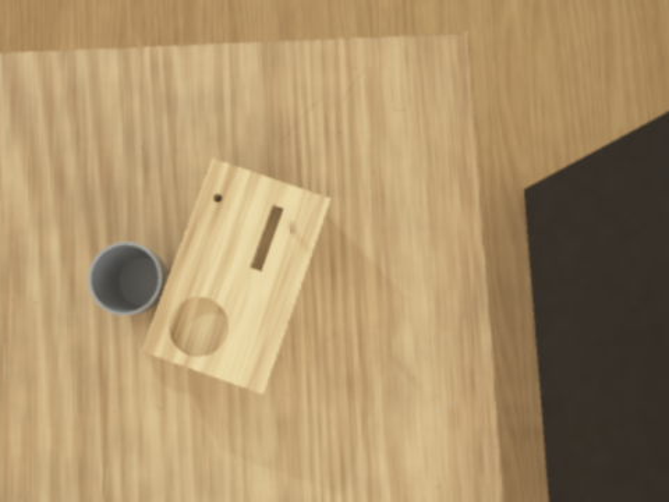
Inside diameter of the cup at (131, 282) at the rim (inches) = 1.8
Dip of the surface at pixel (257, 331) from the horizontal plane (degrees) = 0
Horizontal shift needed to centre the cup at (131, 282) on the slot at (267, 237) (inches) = 4.0
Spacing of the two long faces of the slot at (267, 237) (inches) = 0.3
